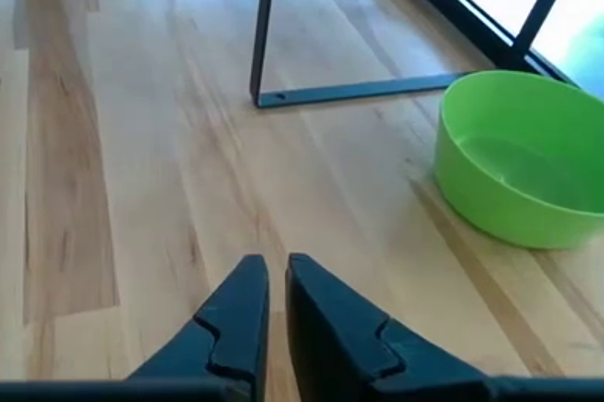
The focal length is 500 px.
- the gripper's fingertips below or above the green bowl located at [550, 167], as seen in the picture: below
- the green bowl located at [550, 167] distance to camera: 323 millimeters
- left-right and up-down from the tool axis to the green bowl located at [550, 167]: 197 millimeters right, then 44 millimeters down
